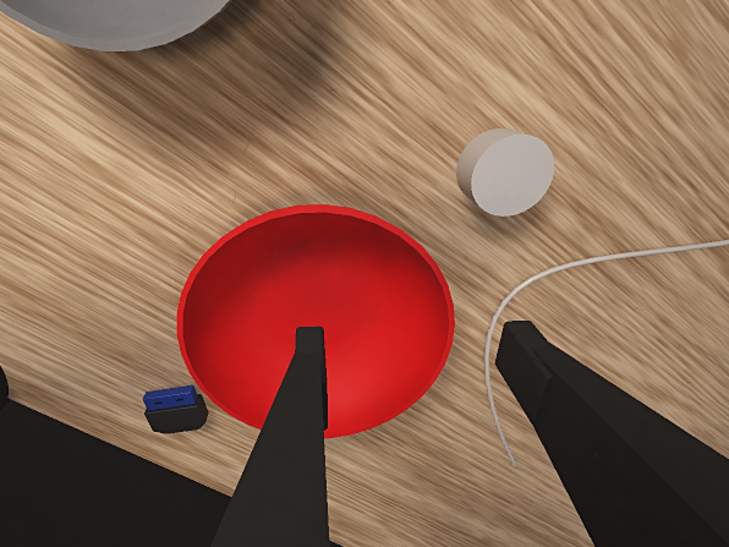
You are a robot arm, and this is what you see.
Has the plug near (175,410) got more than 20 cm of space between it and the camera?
yes

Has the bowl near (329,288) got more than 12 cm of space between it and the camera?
yes

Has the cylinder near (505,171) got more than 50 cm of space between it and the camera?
no

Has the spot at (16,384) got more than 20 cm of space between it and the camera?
yes

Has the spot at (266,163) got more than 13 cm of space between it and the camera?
yes

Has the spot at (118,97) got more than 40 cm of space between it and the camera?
no

